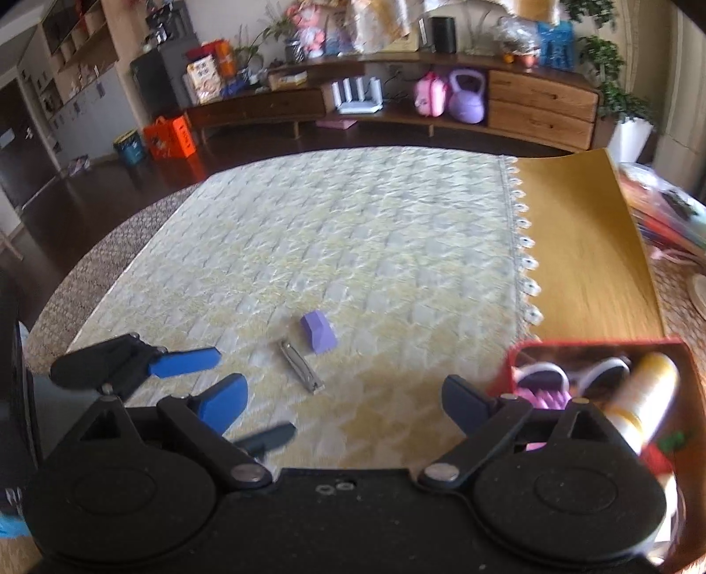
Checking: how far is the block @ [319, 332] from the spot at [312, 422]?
7.7 cm or so.
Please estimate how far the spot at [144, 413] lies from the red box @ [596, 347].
That's roughly 25.3 cm.
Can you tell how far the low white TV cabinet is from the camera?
I don't see any low white TV cabinet in this image.
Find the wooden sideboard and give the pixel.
[538, 106]
